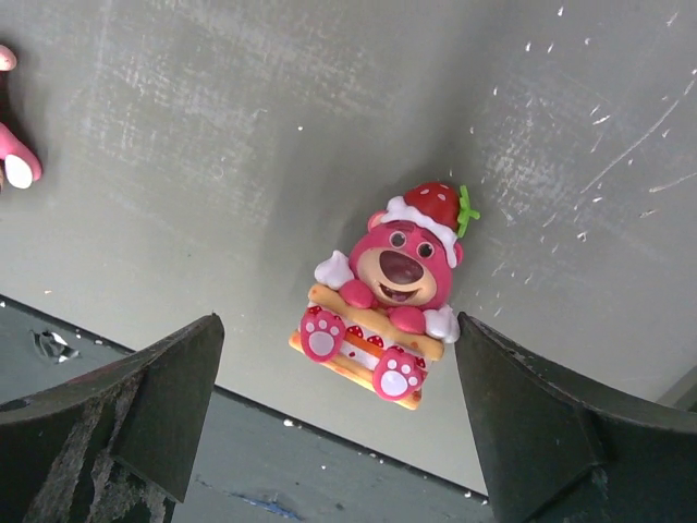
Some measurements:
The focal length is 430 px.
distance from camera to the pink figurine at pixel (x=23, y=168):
162mm.
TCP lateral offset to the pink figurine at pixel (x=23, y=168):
Left by 121mm.
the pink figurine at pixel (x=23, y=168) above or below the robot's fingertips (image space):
Above.
